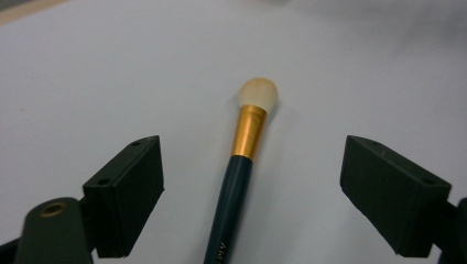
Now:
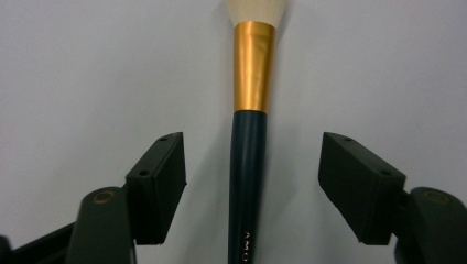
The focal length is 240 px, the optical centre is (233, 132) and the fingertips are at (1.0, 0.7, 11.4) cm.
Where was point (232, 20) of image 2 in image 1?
[240, 104]
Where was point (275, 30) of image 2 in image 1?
[267, 114]
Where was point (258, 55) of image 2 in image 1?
[253, 124]
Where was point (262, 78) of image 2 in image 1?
[254, 138]
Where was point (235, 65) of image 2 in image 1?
[236, 129]
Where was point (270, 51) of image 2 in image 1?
[262, 124]
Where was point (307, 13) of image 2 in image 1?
[291, 111]
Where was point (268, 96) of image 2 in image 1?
[256, 152]
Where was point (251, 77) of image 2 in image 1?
[246, 136]
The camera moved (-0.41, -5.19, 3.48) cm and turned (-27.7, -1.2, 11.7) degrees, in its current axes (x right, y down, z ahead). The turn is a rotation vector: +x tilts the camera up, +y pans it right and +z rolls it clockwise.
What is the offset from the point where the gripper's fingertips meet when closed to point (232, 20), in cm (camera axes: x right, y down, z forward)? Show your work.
Same point in image 1: (240, 104)
Lens distortion: small
With the camera's turn undone = (240, 104) rotated by (27.7, 1.2, -11.7) degrees = (226, -33)
Disparity in y = -33 - 20 = -53 px
Pixels from centre = -33 - 132 = -165 px
Depth = (focal length * move down - pixels from centre * move ahead) / disparity = (240 * (-5.19) - (-165) * 3.48) / (-53) = (-1245.6 - (-574.2)) / (-53) = -671.4 / (-53) = 12.7 cm
Right of the camera = (x - centre x) * depth / focal length = (232 - 233) * 12.7 / 240 = -0.1 cm
Down from the camera = (y - centre y) * depth / focal length = (20 - 132) * 12.7 / 240 = -5.9 cm
Offset = (right, down, depth) - fingertips = (-0.1, -5.9, 12.7) - (1.0, 0.7, 11.4) = (-1.1, -6.6, 1.3) cm
Is that point where the fingertips would close? no
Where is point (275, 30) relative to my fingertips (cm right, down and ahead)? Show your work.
Same point in image 1: (267, 114)
Lens distortion: small
With the camera's turn undone = (267, 114) rotated by (27.7, 1.2, -11.7) degrees = (260, -26)
Disparity in y = -26 - 30 = -56 px
Pixels from centre = -26 - 132 = -158 px
Depth = (focal length * move down - pixels from centre * move ahead) / disparity = (240 * (-5.19) - (-158) * 3.48) / (-56) = (-1245.6 - (-549.84)) / (-56) = -695.76 / (-56) = 12.4 cm
Right of the camera = (x - centre x) * depth / focal length = (275 - 233) * 12.4 / 240 = 2.2 cm
Down from the camera = (y - centre y) * depth / focal length = (30 - 132) * 12.4 / 240 = -5.3 cm
Offset = (right, down, depth) - fingertips = (2.2, -5.3, 12.4) - (1.0, 0.7, 11.4) = (1.2, -6.0, 1.0) cm
Is that point where the fingertips would close? no
